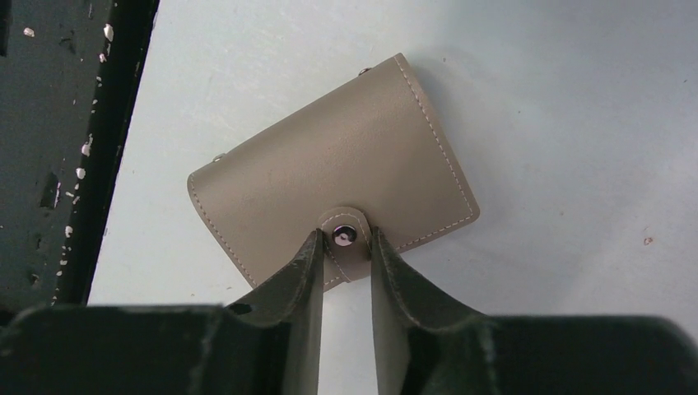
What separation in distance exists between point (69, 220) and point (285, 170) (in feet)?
0.40

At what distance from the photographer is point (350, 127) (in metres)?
0.13

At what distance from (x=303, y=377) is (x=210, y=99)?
0.406 feet

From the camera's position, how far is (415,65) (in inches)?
5.87

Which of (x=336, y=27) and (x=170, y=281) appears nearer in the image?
(x=336, y=27)

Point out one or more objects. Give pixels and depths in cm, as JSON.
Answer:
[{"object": "card holder", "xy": [329, 177], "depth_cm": 13.9}, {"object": "black base rail", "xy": [66, 123], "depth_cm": 15.9}]

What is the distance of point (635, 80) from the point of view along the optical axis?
149 millimetres

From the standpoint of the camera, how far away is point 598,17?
0.14 meters

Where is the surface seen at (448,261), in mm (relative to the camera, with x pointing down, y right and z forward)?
(32, 48, 179)

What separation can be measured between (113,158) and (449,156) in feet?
0.50

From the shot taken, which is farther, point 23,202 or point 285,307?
point 23,202

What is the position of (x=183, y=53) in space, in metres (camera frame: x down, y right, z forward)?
(-0.062, -0.072, 0.150)

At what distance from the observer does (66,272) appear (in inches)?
7.31

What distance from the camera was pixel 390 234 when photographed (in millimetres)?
147

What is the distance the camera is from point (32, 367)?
3.0 cm

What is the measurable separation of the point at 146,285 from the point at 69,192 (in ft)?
0.20

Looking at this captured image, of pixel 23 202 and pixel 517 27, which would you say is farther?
pixel 23 202

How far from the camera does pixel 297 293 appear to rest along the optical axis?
0.274 feet
